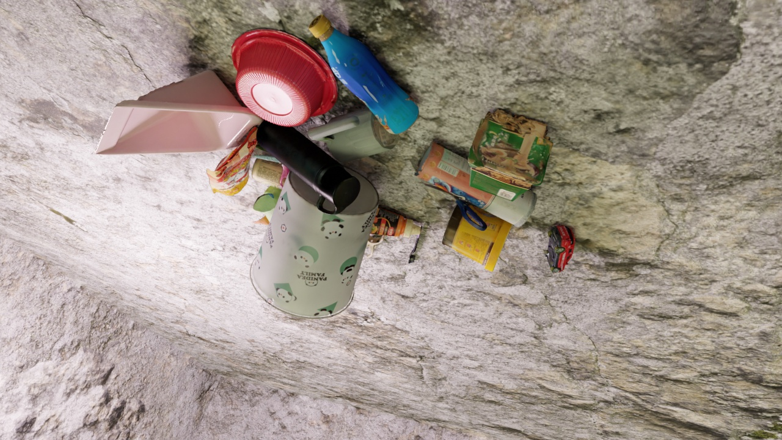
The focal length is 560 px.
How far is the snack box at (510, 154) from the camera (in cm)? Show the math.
Edges: (522, 115), (496, 194)
Actual size parallel to the image plane: about 13.4 cm
Size in pixels = sqrt((522 - 496)^2 + (194 - 115)^2) = 83 px
Distance = focal length * actual size / size in pixels = 560 * 13.4 / 83 = 90.4 cm
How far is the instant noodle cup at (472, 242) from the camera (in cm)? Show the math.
Edges: (448, 221), (502, 247)
Actual size parallel to the image plane: about 11.9 cm
Size in pixels = sqrt((502 - 448)^2 + (247 - 221)^2) = 60 px
Distance = focal length * actual size / size in pixels = 560 * 11.9 / 60 = 111.1 cm
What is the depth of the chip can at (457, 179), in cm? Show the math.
Edges: (420, 158), (530, 215)
Actual size parallel to the image plane: about 22.2 cm
Size in pixels = sqrt((530 - 420)^2 + (215 - 158)^2) = 124 px
Distance = focal length * actual size / size in pixels = 560 * 22.2 / 124 = 100.3 cm
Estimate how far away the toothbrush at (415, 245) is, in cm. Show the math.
Edges: (420, 224), (411, 262)
Actual size parallel to the image plane: about 9.2 cm
Size in pixels = sqrt((420 - 411)^2 + (262 - 224)^2) = 39 px
Distance = focal length * actual size / size in pixels = 560 * 9.2 / 39 = 132.1 cm
